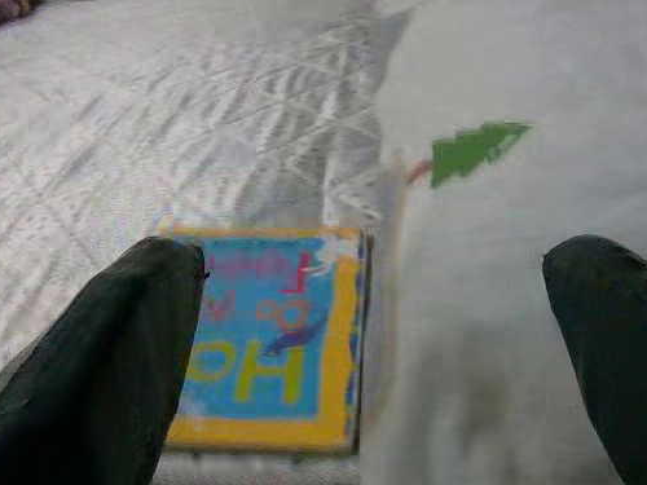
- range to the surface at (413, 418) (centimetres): 20.9
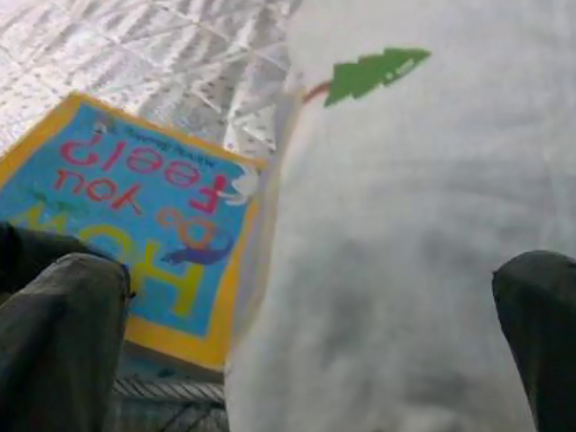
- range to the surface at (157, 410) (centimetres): 26.7
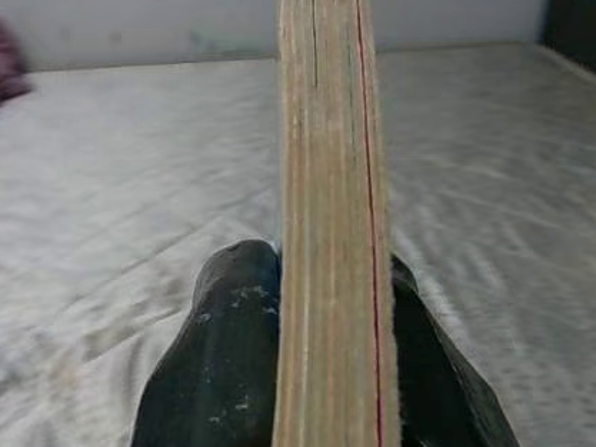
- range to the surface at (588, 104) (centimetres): 110.8
